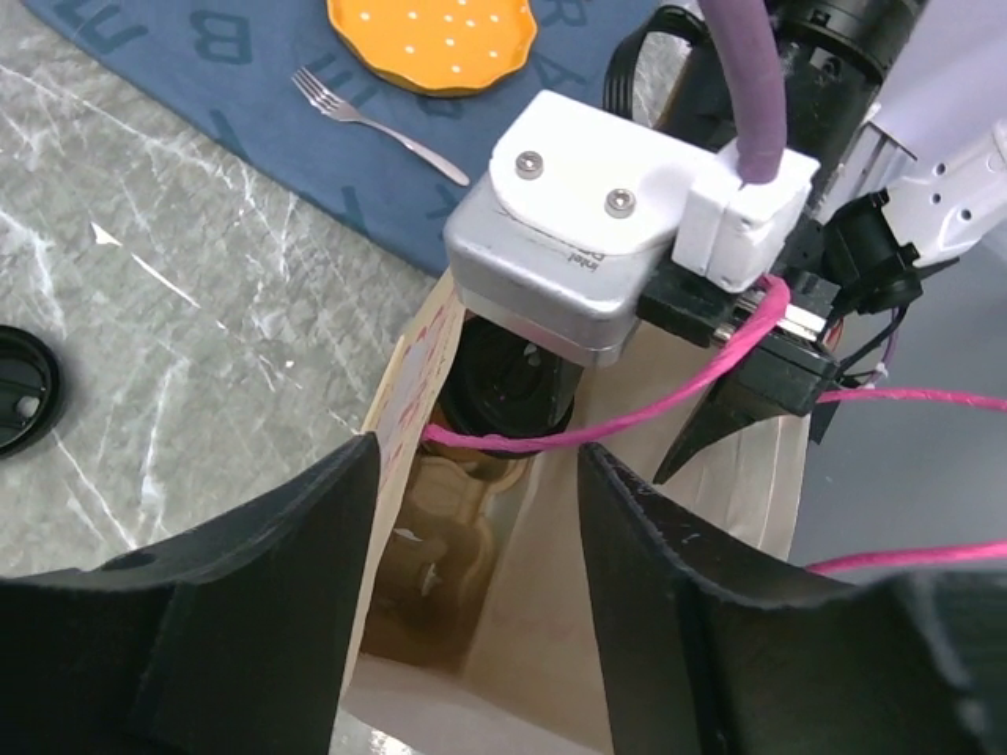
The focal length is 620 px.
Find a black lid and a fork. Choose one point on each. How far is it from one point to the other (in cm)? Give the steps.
Black lid: at (29, 370), depth ≈ 39.4 cm
Fork: at (320, 95), depth ≈ 51.8 cm
Offset in the image plane ≈ 28.0 cm
Depth offset = 51.8 - 39.4 = 12.4 cm
Straight-line distance = √(offset in the image plane² + depth offset²) = √(28.0² + 12.4²) = 30.6 cm
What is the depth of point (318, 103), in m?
0.514
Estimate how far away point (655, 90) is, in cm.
63.8
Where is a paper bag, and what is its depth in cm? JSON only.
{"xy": [526, 546], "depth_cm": 38.7}
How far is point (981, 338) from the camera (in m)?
0.648
